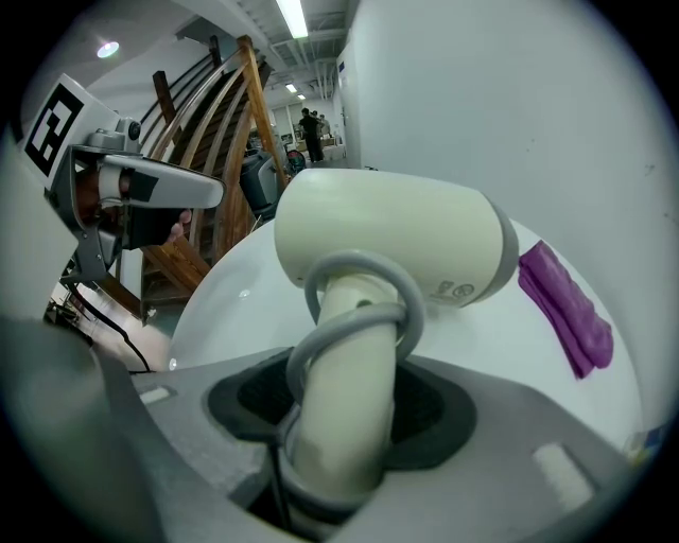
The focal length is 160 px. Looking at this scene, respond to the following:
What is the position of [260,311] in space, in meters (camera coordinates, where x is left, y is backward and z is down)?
(0.080, -0.147, 0.043)

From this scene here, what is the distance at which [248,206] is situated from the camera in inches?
58.66

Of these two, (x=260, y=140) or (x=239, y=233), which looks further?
(x=260, y=140)

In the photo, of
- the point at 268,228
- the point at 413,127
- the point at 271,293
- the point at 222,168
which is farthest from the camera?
the point at 222,168

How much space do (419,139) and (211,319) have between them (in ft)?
3.35

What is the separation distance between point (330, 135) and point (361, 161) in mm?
3869

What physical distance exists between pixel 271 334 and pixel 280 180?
2.69 metres

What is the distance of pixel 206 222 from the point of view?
1012 mm

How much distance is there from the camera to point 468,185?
42.0cm

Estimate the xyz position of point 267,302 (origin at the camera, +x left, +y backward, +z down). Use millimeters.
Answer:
(74, -152, 35)

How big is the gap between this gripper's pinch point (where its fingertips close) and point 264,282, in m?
0.11

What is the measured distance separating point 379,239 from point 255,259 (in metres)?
0.18

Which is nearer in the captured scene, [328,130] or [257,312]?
[257,312]

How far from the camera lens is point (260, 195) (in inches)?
62.75

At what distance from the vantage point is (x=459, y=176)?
0.45 meters

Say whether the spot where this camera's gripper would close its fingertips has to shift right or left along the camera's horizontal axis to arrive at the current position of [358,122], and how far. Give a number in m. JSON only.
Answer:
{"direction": "right", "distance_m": 0.251}

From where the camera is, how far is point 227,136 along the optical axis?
3.918 feet

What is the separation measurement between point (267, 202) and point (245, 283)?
1.88m

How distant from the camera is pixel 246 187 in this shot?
1.47 meters

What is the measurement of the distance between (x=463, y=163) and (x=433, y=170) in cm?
20.4

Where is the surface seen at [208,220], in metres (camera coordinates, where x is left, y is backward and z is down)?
(1.023, -1.004, -0.376)

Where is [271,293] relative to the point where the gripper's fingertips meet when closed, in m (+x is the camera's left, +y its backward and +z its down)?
(0.066, -0.053, -0.027)

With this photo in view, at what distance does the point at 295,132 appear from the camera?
440.7 cm

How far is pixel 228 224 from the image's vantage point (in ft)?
3.73

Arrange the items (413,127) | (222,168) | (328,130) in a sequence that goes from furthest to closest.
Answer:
1. (328,130)
2. (222,168)
3. (413,127)
